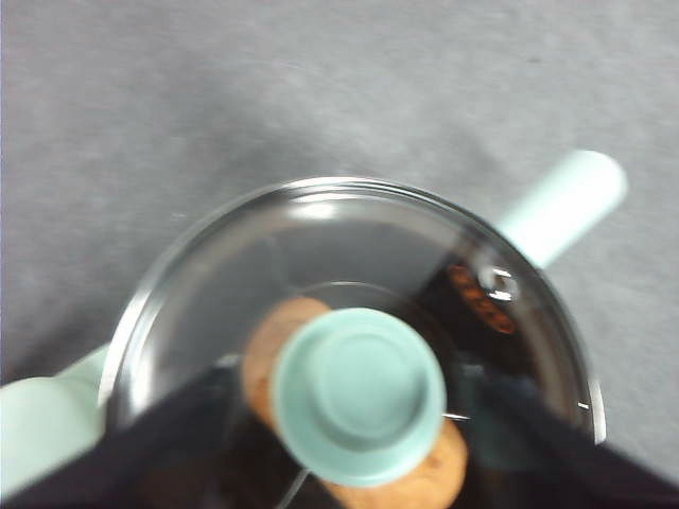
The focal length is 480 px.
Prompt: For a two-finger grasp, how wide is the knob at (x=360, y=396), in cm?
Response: Approx. 4.8 cm.

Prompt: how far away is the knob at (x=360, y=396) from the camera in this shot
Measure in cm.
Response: Approx. 11.8 cm.

